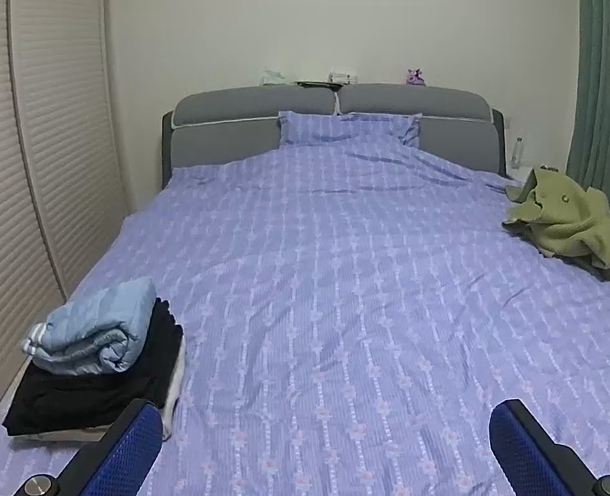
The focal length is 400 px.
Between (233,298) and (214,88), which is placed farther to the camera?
(214,88)

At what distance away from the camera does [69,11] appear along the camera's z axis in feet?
5.048

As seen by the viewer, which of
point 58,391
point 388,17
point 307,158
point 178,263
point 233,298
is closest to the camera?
point 58,391

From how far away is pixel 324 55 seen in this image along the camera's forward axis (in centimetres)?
209.2

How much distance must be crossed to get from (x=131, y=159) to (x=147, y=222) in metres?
1.194

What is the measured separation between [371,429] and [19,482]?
2.056 feet

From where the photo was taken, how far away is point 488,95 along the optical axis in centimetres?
212.5

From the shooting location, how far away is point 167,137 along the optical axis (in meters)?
2.052

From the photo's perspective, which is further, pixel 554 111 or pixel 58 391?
pixel 554 111

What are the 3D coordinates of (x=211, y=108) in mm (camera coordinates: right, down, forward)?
(-506, -756, 2010)

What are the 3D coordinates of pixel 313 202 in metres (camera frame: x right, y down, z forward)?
(0.029, -0.167, 1.443)

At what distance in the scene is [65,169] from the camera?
1.713 m

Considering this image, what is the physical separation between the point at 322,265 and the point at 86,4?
80.44 inches

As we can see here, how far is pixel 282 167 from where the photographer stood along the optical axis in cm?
167.0

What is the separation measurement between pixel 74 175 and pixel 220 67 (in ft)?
3.322

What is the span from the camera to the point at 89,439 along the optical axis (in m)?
0.571

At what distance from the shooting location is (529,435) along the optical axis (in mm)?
82

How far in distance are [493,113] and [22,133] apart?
239.7 centimetres

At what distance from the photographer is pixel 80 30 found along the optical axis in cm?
167.6

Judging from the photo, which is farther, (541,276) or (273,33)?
(273,33)

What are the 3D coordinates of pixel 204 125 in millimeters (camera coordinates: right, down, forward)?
(-530, -654, 1990)

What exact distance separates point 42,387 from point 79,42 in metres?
1.951

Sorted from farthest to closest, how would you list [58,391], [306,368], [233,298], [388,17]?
[388,17], [233,298], [306,368], [58,391]
